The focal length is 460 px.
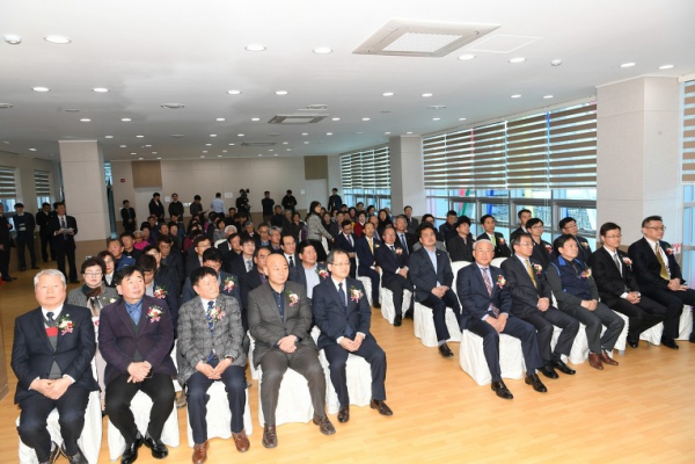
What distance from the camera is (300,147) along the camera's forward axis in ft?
53.8

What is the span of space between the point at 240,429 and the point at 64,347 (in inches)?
57.7

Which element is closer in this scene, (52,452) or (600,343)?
(52,452)

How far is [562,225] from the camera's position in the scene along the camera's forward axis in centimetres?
648

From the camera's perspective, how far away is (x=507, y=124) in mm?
9914

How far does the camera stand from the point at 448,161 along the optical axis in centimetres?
1223

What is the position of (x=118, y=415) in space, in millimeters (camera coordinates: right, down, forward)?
(-1659, 1331, 3350)

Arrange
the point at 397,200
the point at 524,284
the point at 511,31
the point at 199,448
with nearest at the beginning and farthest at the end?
the point at 199,448, the point at 511,31, the point at 524,284, the point at 397,200

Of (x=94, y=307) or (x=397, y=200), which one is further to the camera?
(x=397, y=200)

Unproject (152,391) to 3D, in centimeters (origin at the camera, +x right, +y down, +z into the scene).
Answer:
(-147, 120, 348)

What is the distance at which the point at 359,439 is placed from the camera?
3.63m

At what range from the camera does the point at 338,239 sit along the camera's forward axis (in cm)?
834

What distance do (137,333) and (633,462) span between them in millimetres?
3750

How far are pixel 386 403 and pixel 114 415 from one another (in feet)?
7.31

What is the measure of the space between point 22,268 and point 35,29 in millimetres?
11324

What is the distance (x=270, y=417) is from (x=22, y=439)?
1.69 meters

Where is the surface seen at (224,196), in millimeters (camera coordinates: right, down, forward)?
(-5566, -1594, 20844)

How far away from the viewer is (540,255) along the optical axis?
250 inches

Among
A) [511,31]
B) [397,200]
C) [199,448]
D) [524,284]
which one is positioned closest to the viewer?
[199,448]

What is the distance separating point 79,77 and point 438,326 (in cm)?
488

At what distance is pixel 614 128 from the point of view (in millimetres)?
6688

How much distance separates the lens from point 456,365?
4.97m
